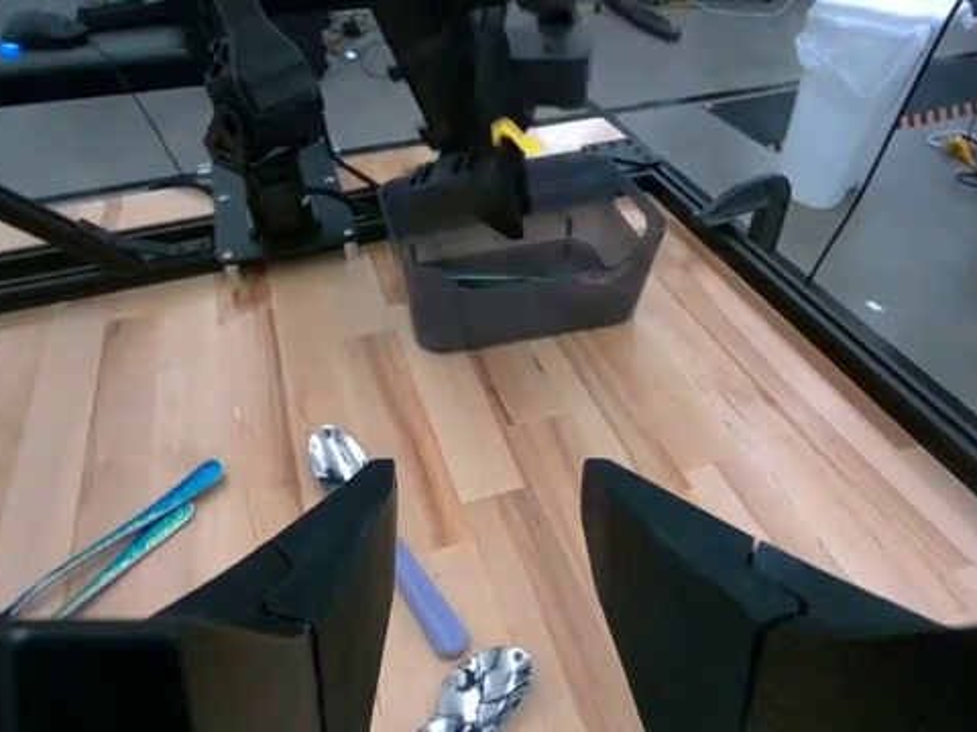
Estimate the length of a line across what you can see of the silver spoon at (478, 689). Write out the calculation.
Physical size ≈ 4.2 cm
Edge pixels: (440, 689), (530, 689)
Size in pixels = 530 − 440 = 90 px
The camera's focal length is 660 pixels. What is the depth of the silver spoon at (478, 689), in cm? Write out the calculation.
Depth = focal length × physical size / size in pixels = 660 × 4.2 / 90 = 30.8 cm
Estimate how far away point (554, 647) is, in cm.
33.5
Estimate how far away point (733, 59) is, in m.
3.184
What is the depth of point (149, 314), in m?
0.554
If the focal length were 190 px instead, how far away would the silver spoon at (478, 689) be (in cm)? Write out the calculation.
Depth = focal length × physical size / size in pixels = 190 × 4.2 / 90 = 8.9 cm
